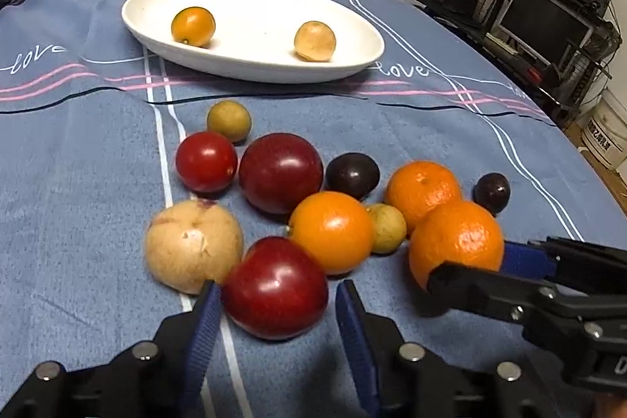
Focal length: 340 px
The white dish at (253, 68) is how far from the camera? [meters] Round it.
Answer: 0.21 meters
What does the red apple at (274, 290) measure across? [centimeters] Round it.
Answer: 4 centimeters
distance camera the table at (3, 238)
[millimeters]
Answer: 126 millimeters
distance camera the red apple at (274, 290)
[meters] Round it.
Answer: 0.11 meters
